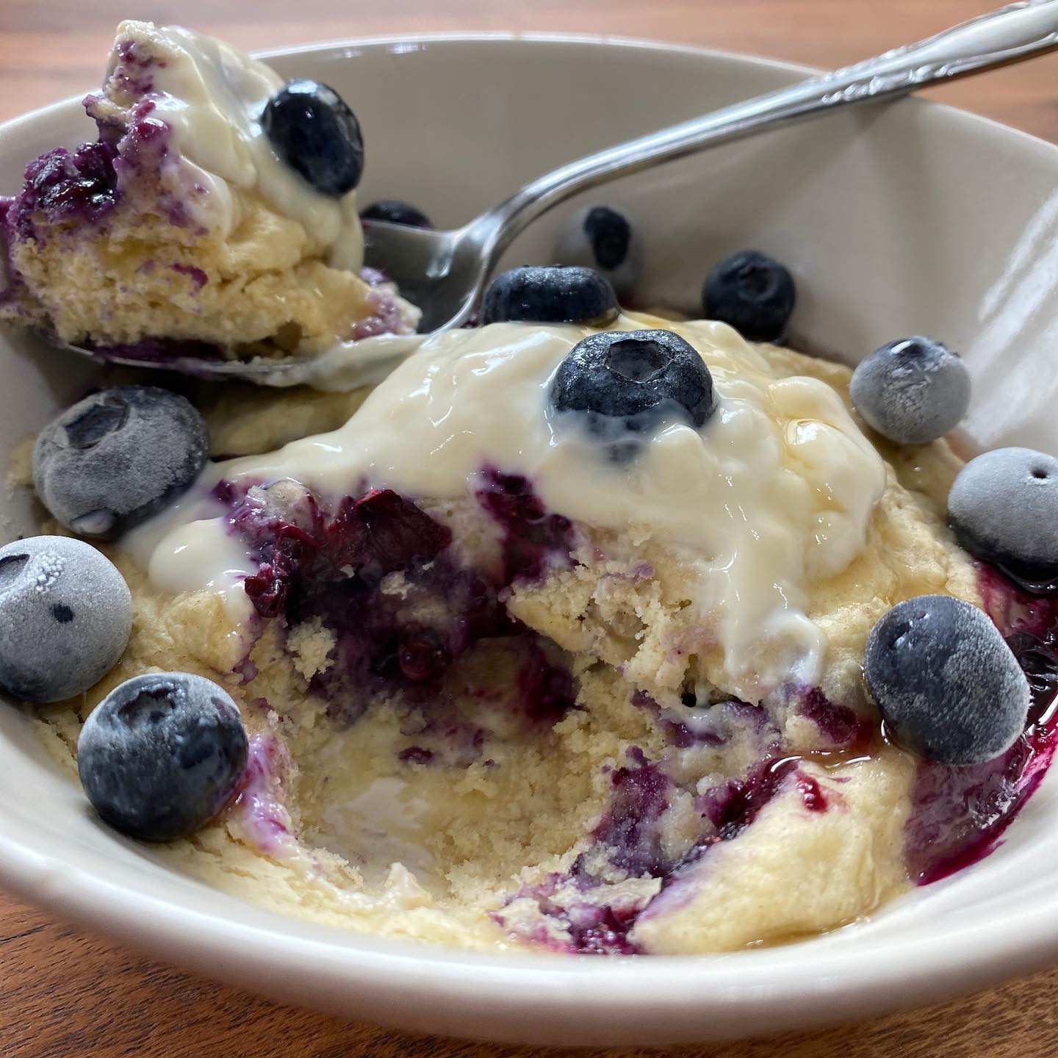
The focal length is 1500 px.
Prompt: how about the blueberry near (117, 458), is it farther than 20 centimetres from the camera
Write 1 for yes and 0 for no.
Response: 0

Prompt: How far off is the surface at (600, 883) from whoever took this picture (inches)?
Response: 4.8

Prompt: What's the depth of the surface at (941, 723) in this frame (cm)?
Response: 11.7

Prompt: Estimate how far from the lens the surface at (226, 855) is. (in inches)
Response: 4.5

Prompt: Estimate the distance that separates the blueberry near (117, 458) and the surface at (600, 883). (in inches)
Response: 2.2

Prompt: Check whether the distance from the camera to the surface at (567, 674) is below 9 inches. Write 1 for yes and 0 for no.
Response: 1

